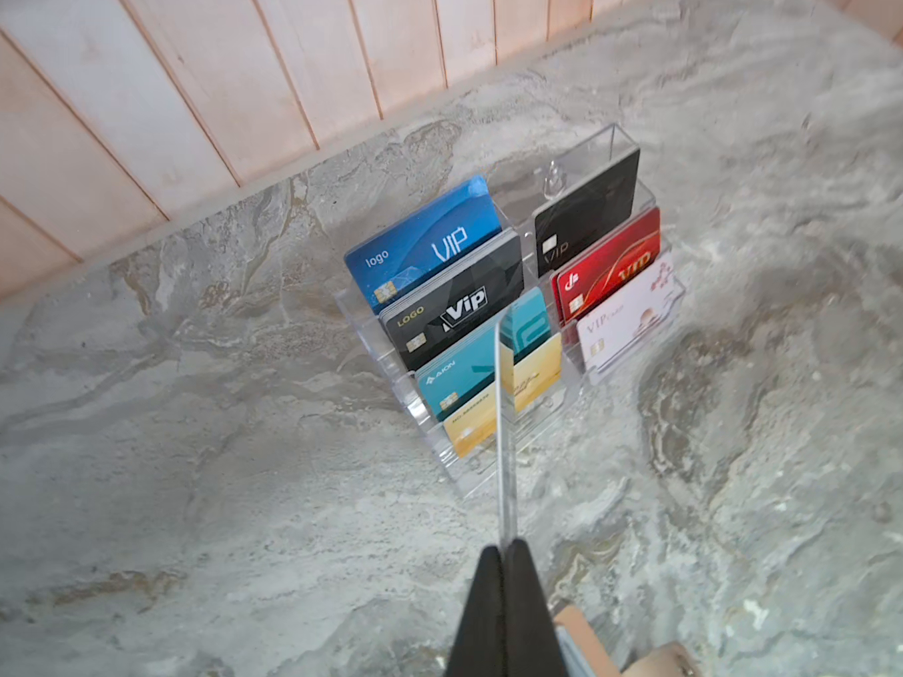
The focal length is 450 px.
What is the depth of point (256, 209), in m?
0.377
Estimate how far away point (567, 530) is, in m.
0.275
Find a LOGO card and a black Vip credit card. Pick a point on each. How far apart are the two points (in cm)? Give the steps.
LOGO card: pixel (412, 249), depth ≈ 24.2 cm
Black Vip credit card: pixel (470, 291), depth ≈ 25.2 cm
Difference across the image ≈ 3.7 cm
Depth difference = 25.2 − 24.2 = 1.0 cm
Straight-line distance = √(difference across the image² + depth difference²) = √(3.7² + 1.0²) = 3.8 cm
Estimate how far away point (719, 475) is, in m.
0.291
